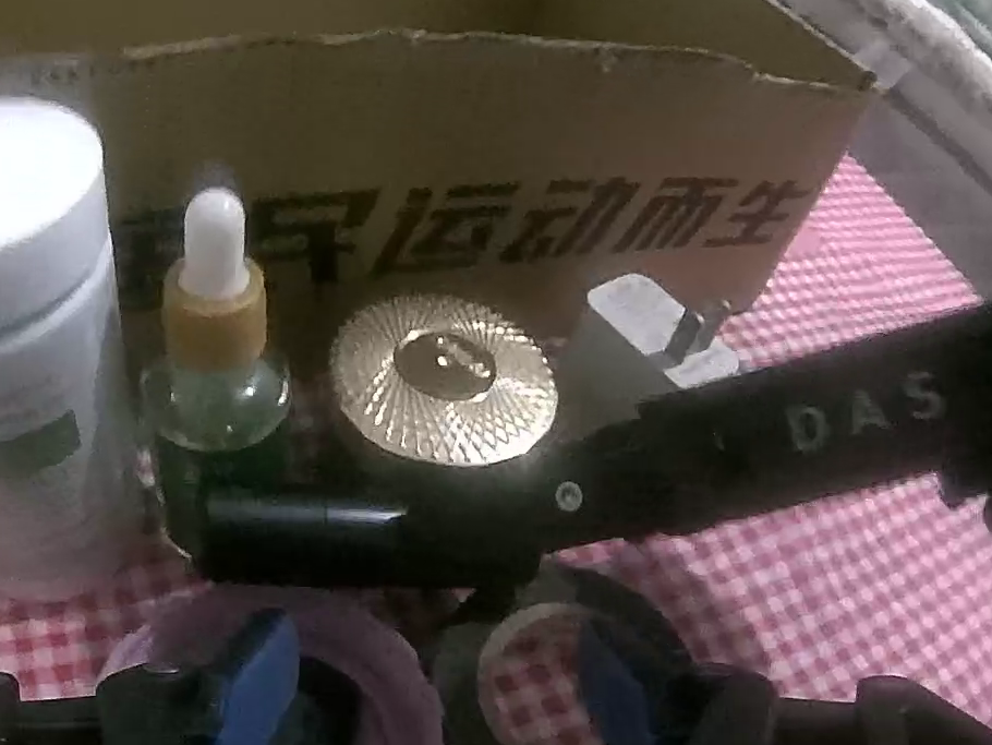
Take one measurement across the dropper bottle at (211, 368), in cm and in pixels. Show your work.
Actual size ≈ 2.7 cm
Opposite edges: (142, 382), (274, 356)
Apparent size = sqrt((274 - 142)^2 + (382 - 356)^2) = 135 px
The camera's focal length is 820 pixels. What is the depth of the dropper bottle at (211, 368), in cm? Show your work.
Depth = focal length * actual size / apparent size = 820 * 2.7 / 135 = 16.4 cm
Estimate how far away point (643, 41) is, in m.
0.322
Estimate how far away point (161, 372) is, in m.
0.154
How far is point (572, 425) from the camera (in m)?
0.240
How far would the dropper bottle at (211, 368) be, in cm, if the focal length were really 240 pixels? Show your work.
Depth = focal length * actual size / apparent size = 240 * 2.7 / 135 = 4.8 cm
